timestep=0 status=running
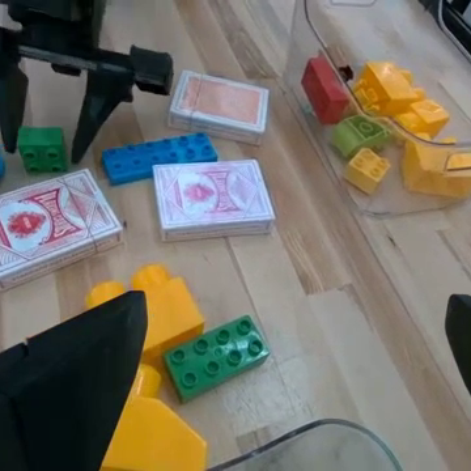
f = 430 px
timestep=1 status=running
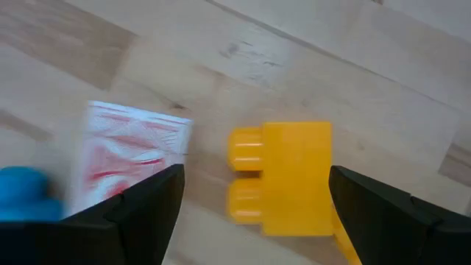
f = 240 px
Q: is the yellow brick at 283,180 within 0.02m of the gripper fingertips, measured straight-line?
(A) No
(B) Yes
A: (A) No
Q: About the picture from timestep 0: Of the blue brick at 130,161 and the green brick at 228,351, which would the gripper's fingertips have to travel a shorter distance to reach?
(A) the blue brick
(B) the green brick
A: (B) the green brick
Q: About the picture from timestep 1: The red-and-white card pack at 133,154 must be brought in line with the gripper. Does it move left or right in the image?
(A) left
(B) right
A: (B) right
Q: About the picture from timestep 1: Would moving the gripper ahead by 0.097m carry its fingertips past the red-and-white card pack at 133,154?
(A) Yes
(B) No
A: (A) Yes
